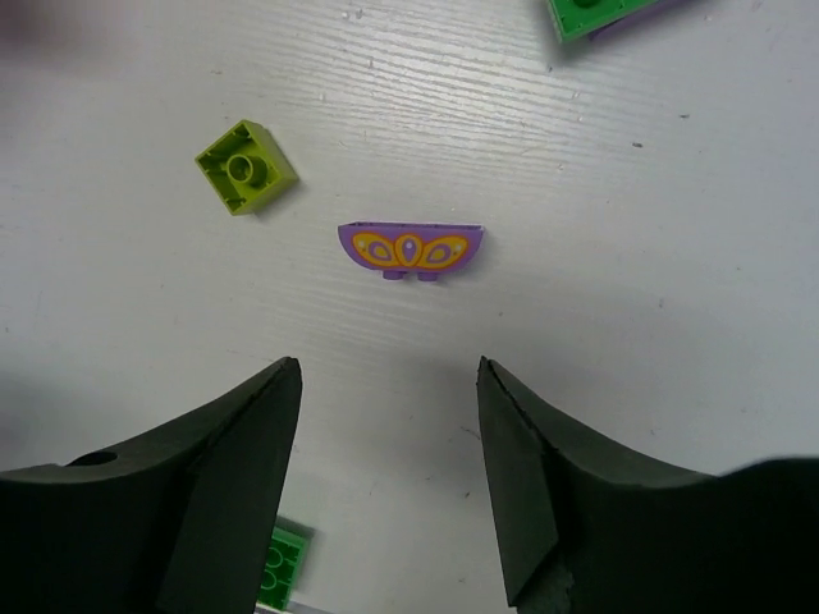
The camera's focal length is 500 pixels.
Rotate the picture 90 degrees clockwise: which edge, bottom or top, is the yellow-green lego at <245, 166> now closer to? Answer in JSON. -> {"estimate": "top"}
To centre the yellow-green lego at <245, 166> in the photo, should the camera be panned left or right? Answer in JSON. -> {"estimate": "left"}
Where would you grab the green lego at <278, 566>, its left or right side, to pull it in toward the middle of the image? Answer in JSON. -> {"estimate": "right"}
